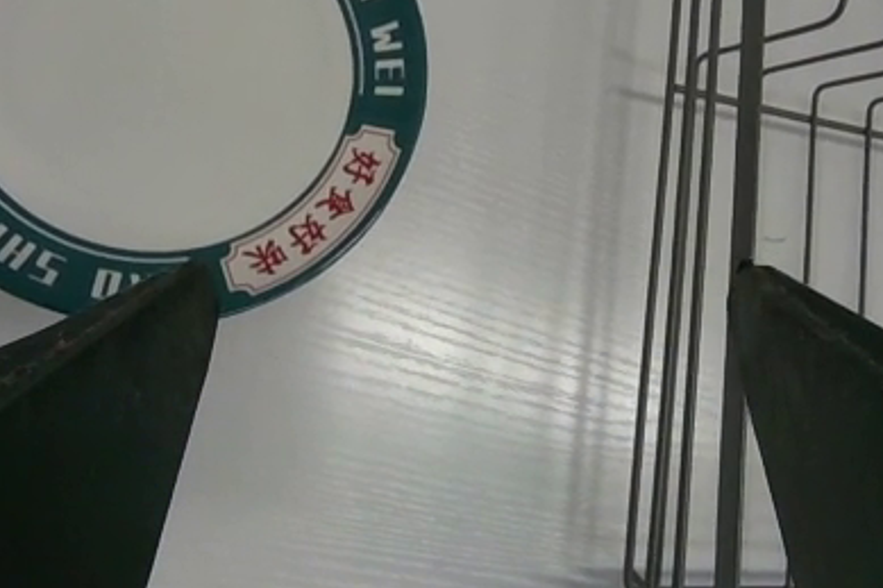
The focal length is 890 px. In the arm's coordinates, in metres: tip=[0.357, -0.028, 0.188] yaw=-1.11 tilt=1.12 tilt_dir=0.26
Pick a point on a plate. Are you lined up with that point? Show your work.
Plate: at (132, 44)
Spot straight below the gripper: (301, 329)
Error right in the image ≈ -0.062 m
Error up in the image ≈ 0.096 m
Image right, in the arm's axes = (cos(yaw), sin(yaw)) = (cos(-1.11), sin(-1.11)) = (0.445, -0.896)
Image up, in the arm's axes = (-sin(yaw), cos(yaw)) = (0.896, 0.445)
Move = error right × image right + error up × image up = -0.062 × (0.445, -0.896) + 0.096 × (0.896, 0.445) = (0.058, 0.098) m
Goal = tip + move = (0.357, -0.028) + (0.058, 0.098) = (0.415, 0.070) m
Distance to move = √(0.058² + 0.098²) = 0.114 m
Lined up (within 0.02 m)? 0.114 ≥ 0.02, so no
